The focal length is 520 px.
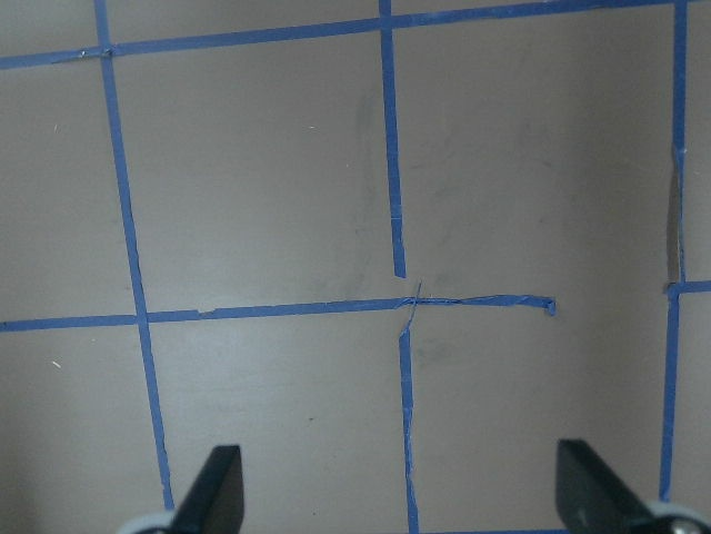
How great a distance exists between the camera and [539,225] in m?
0.445

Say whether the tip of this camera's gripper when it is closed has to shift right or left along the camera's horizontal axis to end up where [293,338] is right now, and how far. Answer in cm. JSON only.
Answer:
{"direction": "left", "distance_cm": 7.1}

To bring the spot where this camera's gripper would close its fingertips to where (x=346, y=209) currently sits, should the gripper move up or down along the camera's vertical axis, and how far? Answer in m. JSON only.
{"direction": "up", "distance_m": 0.110}

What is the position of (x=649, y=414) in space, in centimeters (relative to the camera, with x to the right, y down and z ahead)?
(26.8, 13.3, 47.1)

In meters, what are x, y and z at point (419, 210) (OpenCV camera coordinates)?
(0.054, -0.050, 0.449)

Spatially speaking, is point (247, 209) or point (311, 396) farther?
point (311, 396)

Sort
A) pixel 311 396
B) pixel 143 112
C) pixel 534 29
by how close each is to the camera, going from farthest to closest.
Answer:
1. pixel 311 396
2. pixel 143 112
3. pixel 534 29

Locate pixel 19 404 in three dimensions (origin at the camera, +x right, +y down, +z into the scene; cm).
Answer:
(-33.5, 13.5, 51.0)

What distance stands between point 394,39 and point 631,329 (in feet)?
1.063

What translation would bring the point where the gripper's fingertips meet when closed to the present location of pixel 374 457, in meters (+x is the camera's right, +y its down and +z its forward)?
(0.005, 0.124, 0.336)

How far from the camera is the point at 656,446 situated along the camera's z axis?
0.476m

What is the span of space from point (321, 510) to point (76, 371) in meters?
0.276

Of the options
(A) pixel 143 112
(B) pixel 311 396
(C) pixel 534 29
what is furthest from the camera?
(B) pixel 311 396

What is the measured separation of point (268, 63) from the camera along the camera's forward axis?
43.4 centimetres

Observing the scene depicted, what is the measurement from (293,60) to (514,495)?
0.446 m

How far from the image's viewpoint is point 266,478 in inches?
20.01

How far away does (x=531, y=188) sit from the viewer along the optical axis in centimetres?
43.9

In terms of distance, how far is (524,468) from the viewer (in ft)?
1.603

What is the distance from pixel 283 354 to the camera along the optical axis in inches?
18.98

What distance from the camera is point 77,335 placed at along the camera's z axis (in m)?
0.492

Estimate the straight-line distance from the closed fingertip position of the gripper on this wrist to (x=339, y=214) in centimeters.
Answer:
31.3

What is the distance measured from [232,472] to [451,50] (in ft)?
1.265

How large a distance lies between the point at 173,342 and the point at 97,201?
0.476 ft

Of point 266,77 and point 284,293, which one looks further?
point 284,293

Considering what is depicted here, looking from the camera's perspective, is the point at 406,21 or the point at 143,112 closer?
the point at 406,21

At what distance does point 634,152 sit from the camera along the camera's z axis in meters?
0.428

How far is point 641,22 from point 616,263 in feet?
0.639
